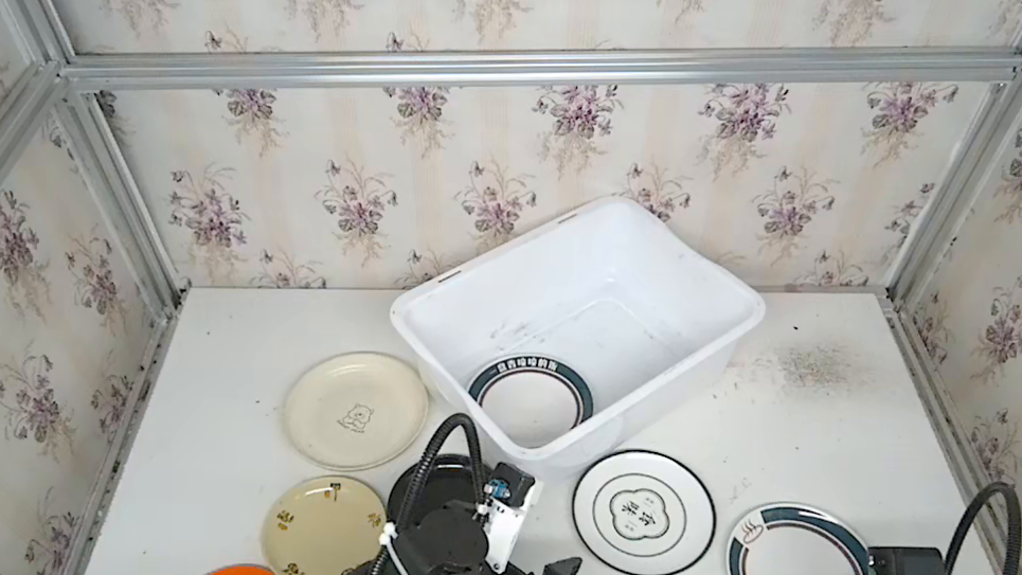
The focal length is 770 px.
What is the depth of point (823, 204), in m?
1.189
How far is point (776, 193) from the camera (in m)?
1.185
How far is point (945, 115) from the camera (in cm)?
106.7
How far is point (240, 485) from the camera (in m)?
1.002
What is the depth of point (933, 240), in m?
1.201
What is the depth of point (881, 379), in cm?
115.4
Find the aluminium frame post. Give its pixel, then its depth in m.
(173, 285), 1.240 m
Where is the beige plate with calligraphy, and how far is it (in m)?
(306, 522), 0.965 m
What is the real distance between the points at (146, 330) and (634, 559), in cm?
83.5
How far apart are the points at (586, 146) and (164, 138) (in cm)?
60.7
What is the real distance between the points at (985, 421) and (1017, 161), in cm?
36.0
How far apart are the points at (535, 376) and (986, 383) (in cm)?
64.4
